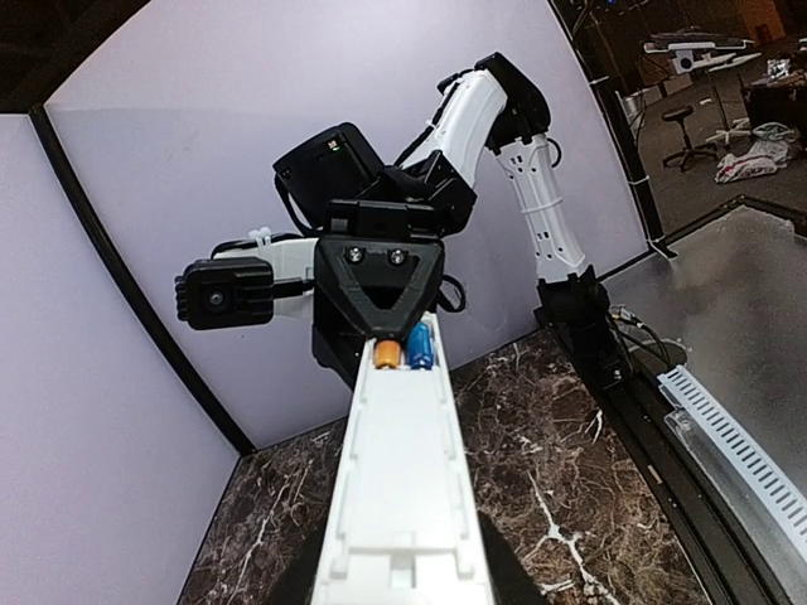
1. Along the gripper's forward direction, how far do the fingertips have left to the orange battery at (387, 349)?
That'd be 70 mm.
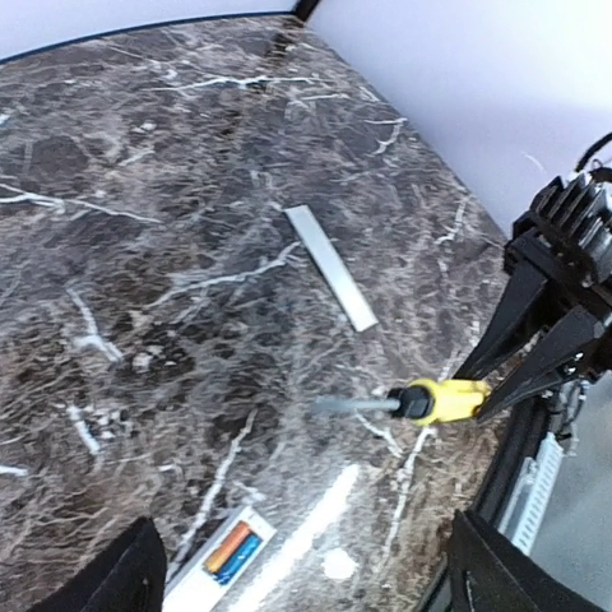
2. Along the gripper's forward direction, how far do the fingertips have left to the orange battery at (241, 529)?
That'd be 130 mm.
